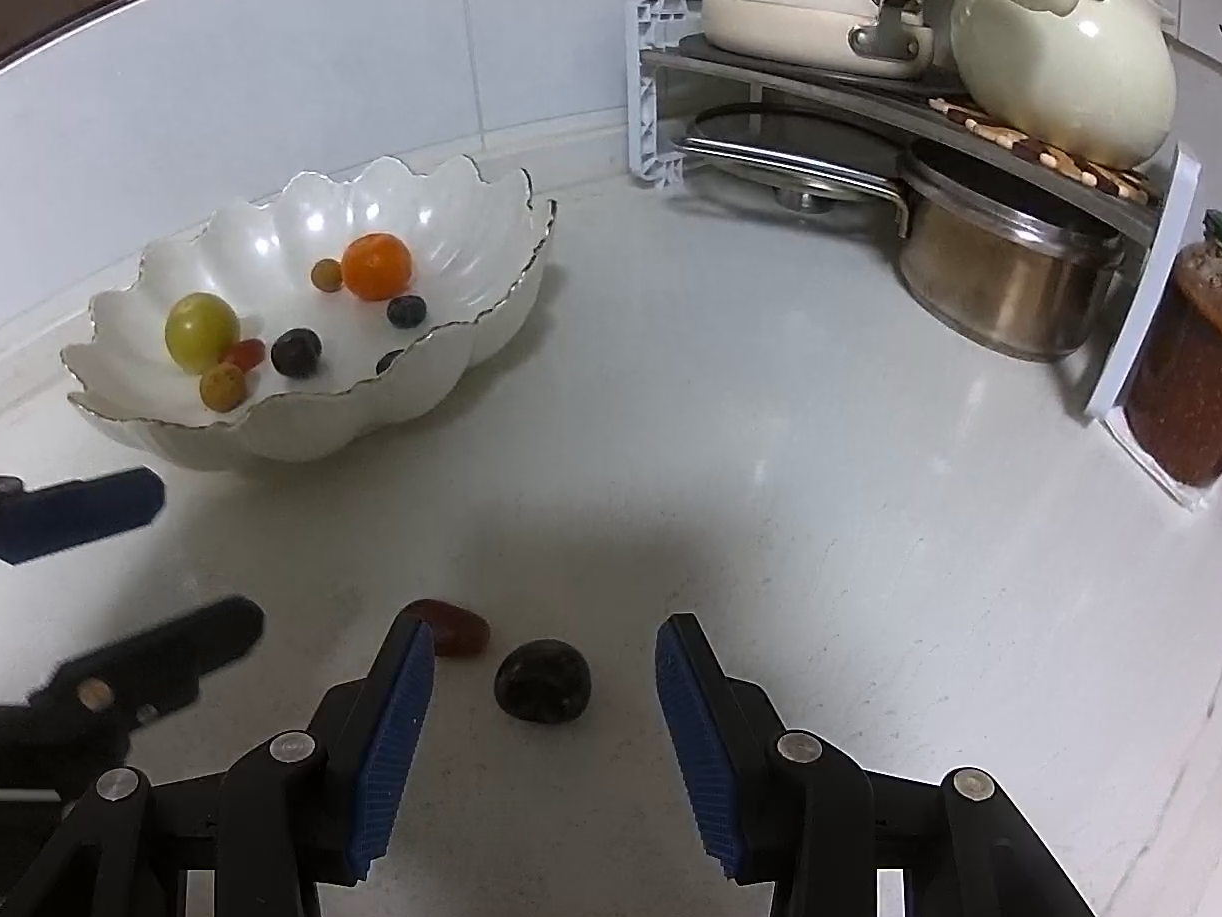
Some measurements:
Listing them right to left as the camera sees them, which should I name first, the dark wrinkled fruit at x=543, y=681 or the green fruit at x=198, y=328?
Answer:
the dark wrinkled fruit
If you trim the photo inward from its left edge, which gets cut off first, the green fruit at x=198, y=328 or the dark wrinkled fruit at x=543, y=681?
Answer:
the green fruit
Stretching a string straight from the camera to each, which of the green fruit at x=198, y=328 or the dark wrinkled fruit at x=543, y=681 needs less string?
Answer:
the dark wrinkled fruit
